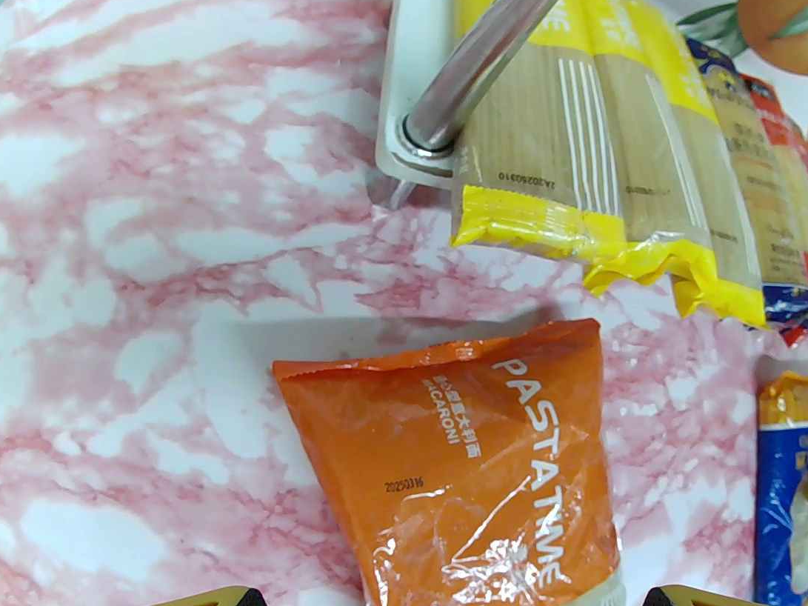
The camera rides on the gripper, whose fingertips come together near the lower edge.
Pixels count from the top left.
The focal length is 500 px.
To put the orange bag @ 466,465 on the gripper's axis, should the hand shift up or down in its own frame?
Down.
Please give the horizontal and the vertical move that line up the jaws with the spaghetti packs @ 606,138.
3.5 inches to the right; 3.4 inches up.
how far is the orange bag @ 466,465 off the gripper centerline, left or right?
0.6 inches to the right.
